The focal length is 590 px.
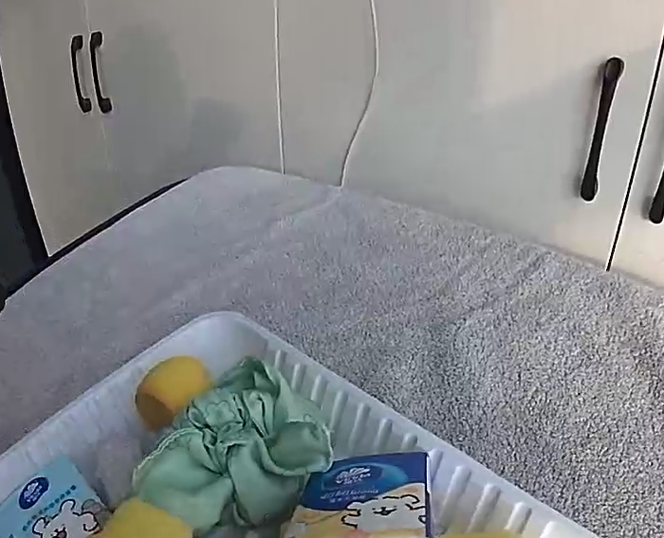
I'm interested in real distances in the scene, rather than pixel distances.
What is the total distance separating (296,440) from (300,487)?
2.4cm

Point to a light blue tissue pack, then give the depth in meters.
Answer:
(46, 528), 0.221 meters

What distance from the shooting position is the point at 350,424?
27.0 centimetres

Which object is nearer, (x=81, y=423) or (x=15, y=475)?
(x=15, y=475)

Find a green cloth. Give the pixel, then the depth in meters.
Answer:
(236,458), 0.235 meters

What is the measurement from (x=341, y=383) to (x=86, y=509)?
0.445ft

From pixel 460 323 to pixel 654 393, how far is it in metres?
0.127

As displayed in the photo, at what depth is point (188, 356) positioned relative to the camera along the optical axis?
0.975 feet

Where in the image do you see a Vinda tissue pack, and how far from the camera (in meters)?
[367,532], 0.173 meters

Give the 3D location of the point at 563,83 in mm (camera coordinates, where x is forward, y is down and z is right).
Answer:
(445, -165, 180)

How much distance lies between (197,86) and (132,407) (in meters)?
0.515

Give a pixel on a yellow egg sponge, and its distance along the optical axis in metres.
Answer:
(170, 386), 0.275 metres

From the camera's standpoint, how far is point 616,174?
1.477 feet

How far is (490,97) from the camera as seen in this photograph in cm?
49.3

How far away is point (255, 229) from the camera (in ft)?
1.587

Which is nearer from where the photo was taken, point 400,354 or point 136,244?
point 400,354

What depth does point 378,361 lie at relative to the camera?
335 millimetres

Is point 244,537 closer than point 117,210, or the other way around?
point 244,537

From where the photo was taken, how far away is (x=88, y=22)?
781 millimetres

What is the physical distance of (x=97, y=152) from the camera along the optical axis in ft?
3.003

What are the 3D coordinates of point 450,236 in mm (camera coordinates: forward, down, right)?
(454, -27, 91)
